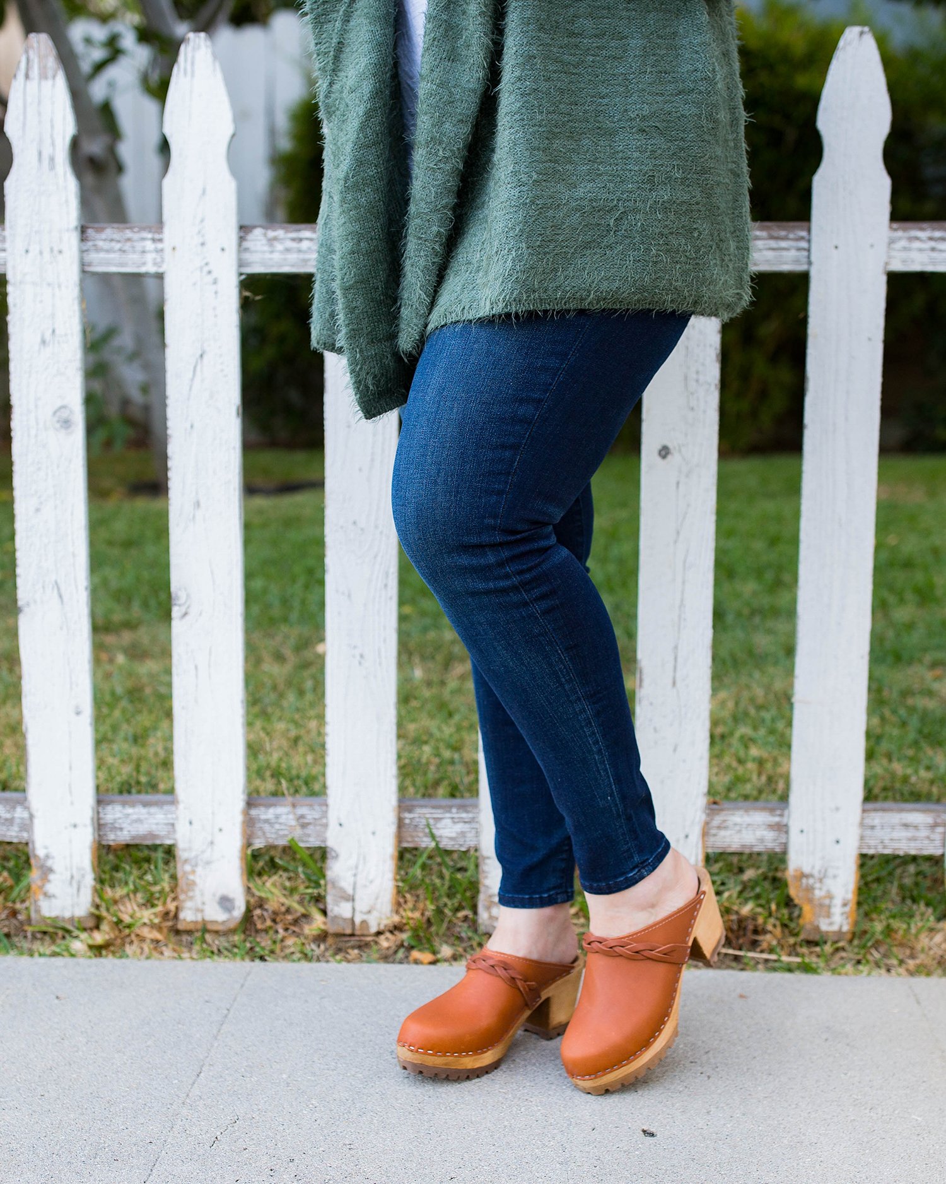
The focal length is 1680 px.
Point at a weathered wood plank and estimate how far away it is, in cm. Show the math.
Position in the image: (839, 489)
Endpoints: (817, 929), (860, 28)
Apparent size = √((860 - 817)² + (929 - 28)²) = 902 px
True size ≈ 95.1 cm
Depth = focal length × true size / apparent size = 1680 × 95.1 / 902 = 177.1 cm
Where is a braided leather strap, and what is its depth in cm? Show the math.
Position in the image: (637, 950)
Endpoints: (582, 944), (689, 954)
Apparent size = √((689 - 582)² + (954 - 944)²) = 107 px
True size ≈ 9.6 cm
Depth = focal length × true size / apparent size = 1680 × 9.6 / 107 = 150.7 cm
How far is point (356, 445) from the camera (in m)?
1.78
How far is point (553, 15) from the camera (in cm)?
136.9
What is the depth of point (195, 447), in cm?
178.6
